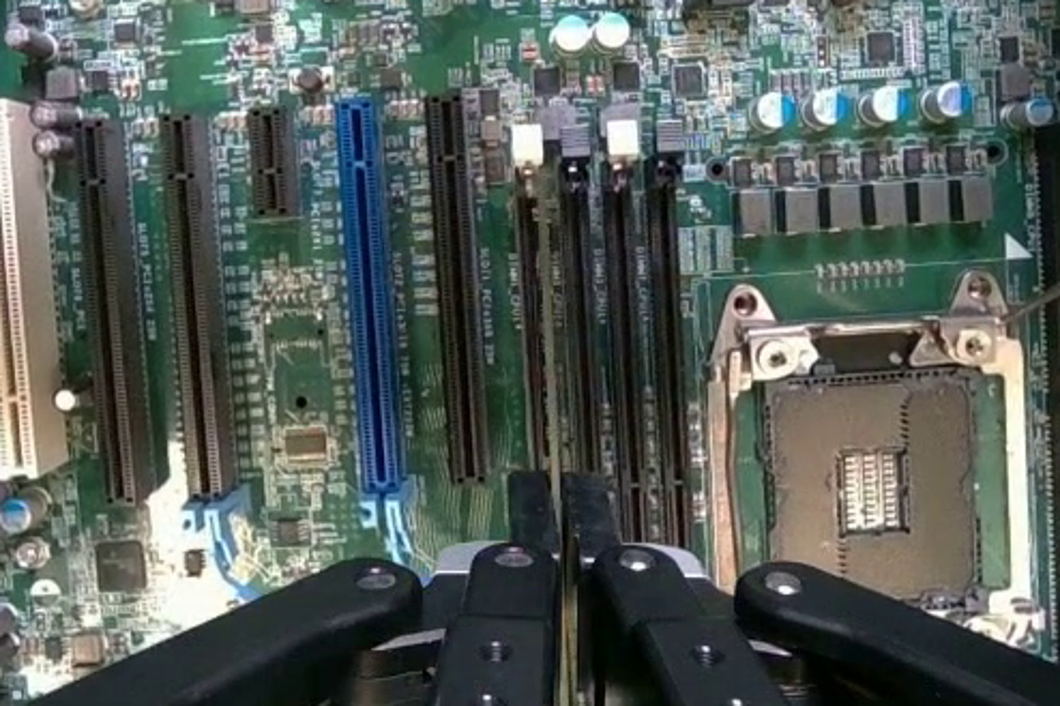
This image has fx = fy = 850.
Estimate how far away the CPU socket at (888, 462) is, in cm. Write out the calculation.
Real size ≈ 7.7 cm
Edge pixels: (711, 473), (1028, 455)
Apparent size = √((1028 − 711)² + (473 − 455)²) = 318 px
Distance = focal length × real size ÷ apparent size = 850 × 7.7 ÷ 318 = 20.6 cm
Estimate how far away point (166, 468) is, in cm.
20.5
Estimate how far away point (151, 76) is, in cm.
20.3
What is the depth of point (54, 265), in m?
0.204
